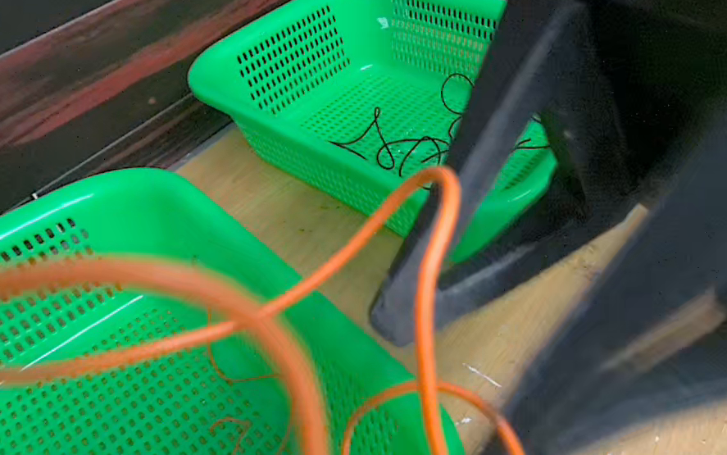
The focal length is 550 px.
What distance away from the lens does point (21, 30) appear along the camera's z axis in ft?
1.584

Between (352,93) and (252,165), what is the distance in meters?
0.137

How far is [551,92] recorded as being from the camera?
117 mm

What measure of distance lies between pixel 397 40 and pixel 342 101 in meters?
0.093

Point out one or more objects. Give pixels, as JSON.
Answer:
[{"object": "orange cable", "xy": [426, 330]}]

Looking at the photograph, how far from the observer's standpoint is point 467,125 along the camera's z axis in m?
0.118

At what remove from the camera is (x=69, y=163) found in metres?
0.551

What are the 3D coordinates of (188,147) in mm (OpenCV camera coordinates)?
(-189, -83, 642)

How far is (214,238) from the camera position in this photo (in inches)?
14.51

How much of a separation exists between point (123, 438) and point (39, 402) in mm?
73

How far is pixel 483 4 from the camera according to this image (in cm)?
52.7

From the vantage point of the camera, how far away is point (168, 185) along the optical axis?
0.406 metres

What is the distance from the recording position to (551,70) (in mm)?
116

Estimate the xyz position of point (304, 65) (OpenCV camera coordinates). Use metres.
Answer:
(-0.060, -0.165, 0.612)
